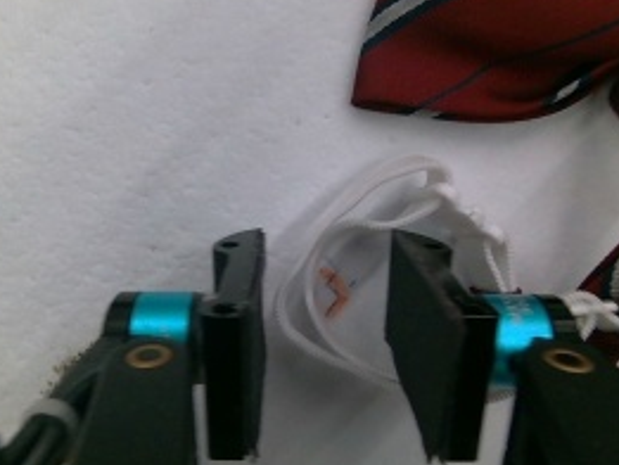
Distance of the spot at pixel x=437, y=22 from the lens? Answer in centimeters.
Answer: 11.0cm
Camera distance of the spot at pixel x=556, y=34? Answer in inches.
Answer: 4.2in
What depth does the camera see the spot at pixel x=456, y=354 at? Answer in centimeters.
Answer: 7.0cm
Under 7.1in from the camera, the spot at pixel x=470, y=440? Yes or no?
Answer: Yes
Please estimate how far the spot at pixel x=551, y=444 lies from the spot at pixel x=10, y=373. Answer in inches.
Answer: 4.2in
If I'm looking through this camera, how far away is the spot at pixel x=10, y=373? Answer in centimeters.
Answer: 11.0cm
